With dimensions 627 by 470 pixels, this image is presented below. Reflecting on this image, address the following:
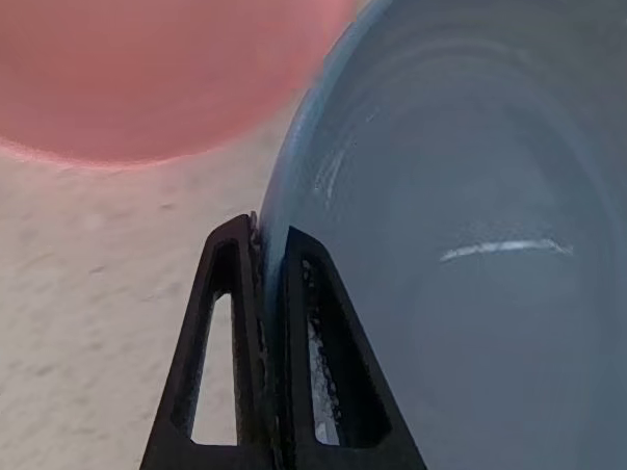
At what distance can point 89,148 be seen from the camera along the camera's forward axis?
221 mm

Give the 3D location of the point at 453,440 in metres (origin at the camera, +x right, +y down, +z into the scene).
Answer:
(0.036, 0.054, 0.185)

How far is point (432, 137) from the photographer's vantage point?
182 mm

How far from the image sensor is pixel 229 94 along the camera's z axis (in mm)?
249

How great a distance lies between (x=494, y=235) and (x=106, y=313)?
0.14 metres

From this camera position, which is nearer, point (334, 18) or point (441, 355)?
point (441, 355)

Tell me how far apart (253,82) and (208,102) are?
0.73 inches

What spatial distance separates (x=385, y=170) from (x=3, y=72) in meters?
0.14

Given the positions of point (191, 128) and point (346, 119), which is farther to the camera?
point (191, 128)

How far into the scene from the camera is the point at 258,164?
0.27 meters

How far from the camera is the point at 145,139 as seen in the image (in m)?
0.23

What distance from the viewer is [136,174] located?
0.25 m

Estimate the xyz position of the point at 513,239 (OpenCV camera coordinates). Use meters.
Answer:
(0.054, 0.001, 0.201)

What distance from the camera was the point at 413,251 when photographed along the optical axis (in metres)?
0.18

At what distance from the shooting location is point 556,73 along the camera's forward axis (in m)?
0.20

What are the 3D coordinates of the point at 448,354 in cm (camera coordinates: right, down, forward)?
(3.5, 3.1, 18.6)

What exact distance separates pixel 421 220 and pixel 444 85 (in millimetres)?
35

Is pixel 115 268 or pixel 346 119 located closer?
pixel 346 119

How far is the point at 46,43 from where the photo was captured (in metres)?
0.24

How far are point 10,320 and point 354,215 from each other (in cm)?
14.2

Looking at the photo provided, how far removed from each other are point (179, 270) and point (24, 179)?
68 mm
